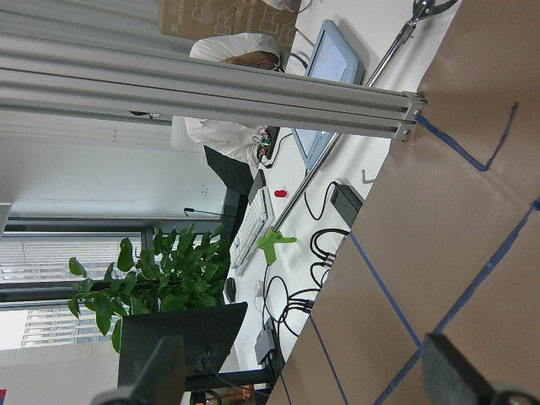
How far from the camera would you say the point at [385, 375] is?
1) 13.4 centimetres 2) 6.3 centimetres 3) 28.6 centimetres 4) 61.0 centimetres
=> 4
Relative to the camera, is the point at [476, 302] farther off than the point at [257, 263]?
1) Yes 2) No
=> 2
Could you estimate how far the point at [446, 302] is from the camera?
1) 32.7 centimetres 2) 50.2 centimetres
=> 2
Depth estimate for the point at [142, 340], please.
1) 99.7 centimetres 2) 24.3 centimetres 3) 49.2 centimetres
=> 1
camera to the point at [461, 53] distance pls
1) 49.0 centimetres 2) 11.4 centimetres 3) 23.6 centimetres
=> 1
Is the point at [207, 315] at less than 70 centimetres from the camera?
1) No 2) Yes
=> 1
